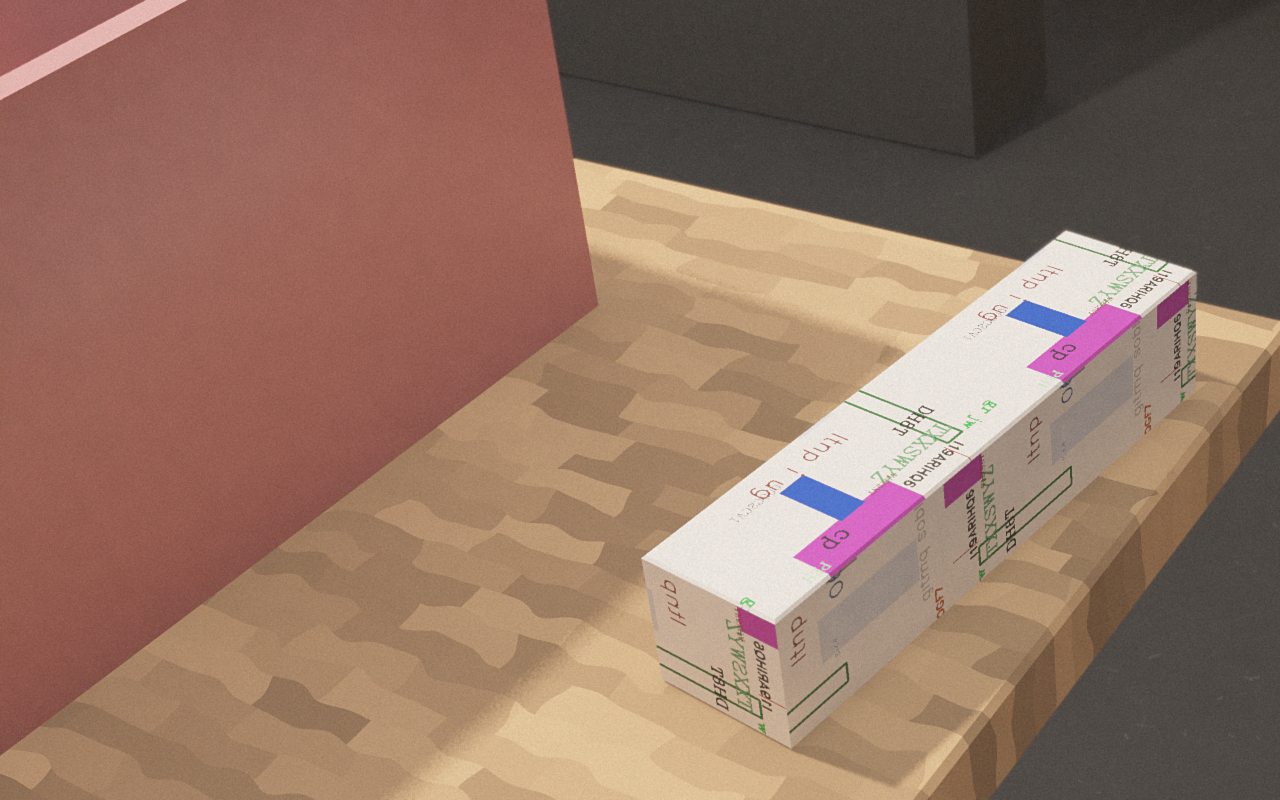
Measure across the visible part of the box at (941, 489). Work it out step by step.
Actual size ≈ 6.1 cm
Edge pixels: (856, 393), (1003, 559)
Size in the image = √((1003 - 856)² + (559 - 393)²) = 222 px
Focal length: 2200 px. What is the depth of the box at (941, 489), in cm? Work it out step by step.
Depth = focal length × actual size / size in the image = 2200 × 6.1 / 222 = 60.5 cm
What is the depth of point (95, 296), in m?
0.58
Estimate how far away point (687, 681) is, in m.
0.58
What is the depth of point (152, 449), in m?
0.61
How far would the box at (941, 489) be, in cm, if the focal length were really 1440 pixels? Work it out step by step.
Depth = focal length × actual size / size in the image = 1440 × 6.1 / 222 = 39.6 cm
